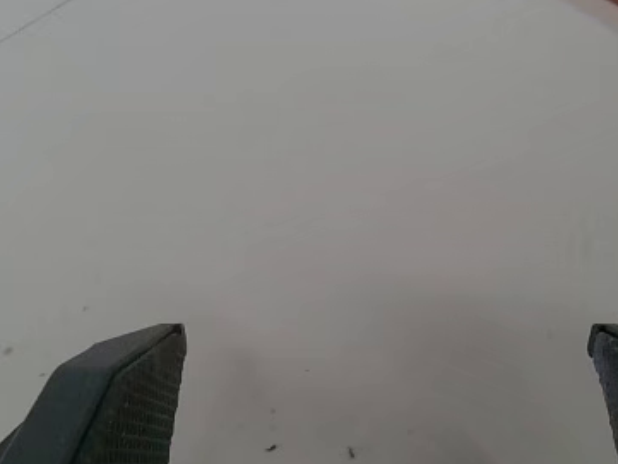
What's the camera's distance to pixel column 286, row 416?
(A) 5 inches (B) 11 inches (C) 24 inches
Answer:
A
What's the camera's distance to pixel column 401, row 413?
(A) 5 inches (B) 30 inches (C) 9 inches (D) 16 inches
Answer:
A
What's the camera's distance to pixel column 110, row 380?
(A) 6 inches (B) 3 inches (C) 1 inch
Answer:
B
What's the camera's distance to pixel column 312, row 418?
(A) 2 inches (B) 5 inches (C) 11 inches (D) 1 inch
Answer:
B
What's the camera's distance to pixel column 267, row 386?
(A) 21 inches (B) 42 inches (C) 5 inches (D) 10 inches
Answer:
C
What's the camera's distance to pixel column 384, row 446?
(A) 5 inches (B) 18 inches (C) 9 inches
Answer:
A
How far apart are pixel column 21, row 363 and pixel column 110, row 380 in real space, point to point (inches)? A rough figure will do.
Answer:
3 inches.
Estimate the real-world distance between pixel column 267, row 386 and pixel column 384, row 446. Use inches. A rough figure will do.
Answer:
1 inch.
